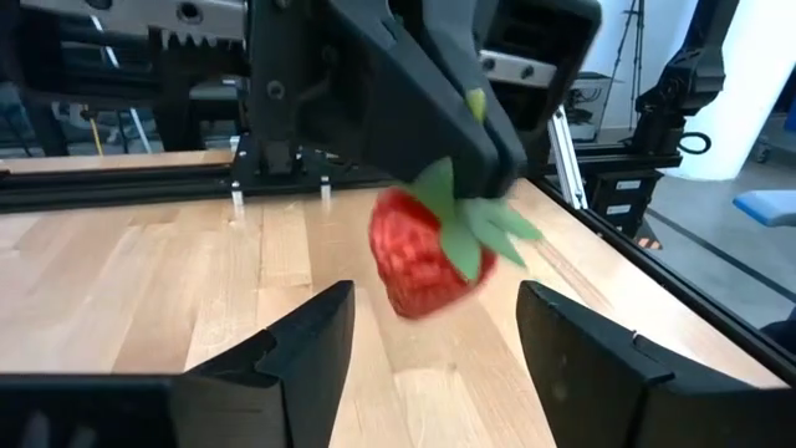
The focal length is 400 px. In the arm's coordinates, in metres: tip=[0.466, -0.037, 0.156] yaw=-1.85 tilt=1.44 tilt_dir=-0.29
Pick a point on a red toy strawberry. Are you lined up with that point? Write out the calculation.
Red toy strawberry: at (421, 259)
Where the gripper would land if it went straight down: (439, 298)
Error right in the picture ≈ -0.007 m
Error up in the picture ≈ -0.016 m (measured in the arm's xy plane; from this camera angle, the point appears above the landing spot)
Picture right, in the arm's axes = (cos(yaw), sin(yaw)) = (cos(-1.85), sin(-1.85)) = (-0.276, -0.961)
Picture up, in the arm's axes = (-sin(yaw), cos(yaw)) = (0.961, -0.276)
Move = error right × picture right + error up × picture up = -0.007 × (-0.276, -0.961) + (-0.016) × (0.961, -0.276) = (-0.013, 0.011) m
New position = tip + move = (0.466, -0.037) + (-0.013, 0.011) = (0.453, -0.026) m
Distance to move = √((-0.013)² + 0.011²) = 0.017 m
Lined up (within 0.02 m)? 0.017 < 0.02, so yes
